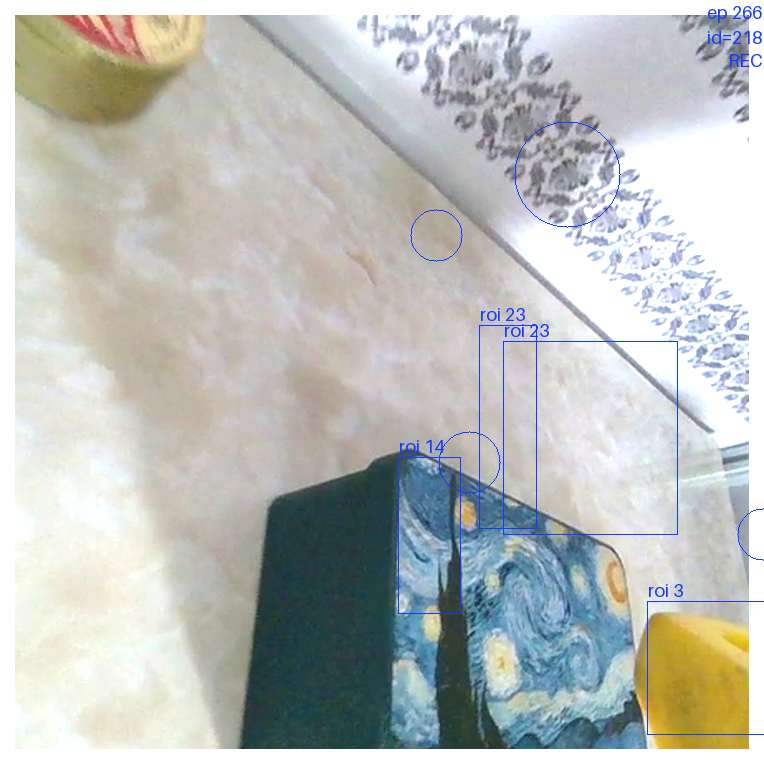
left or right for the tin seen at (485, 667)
Right.
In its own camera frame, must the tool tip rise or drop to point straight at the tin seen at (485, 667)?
Down.
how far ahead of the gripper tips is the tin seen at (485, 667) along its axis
9.7 cm.
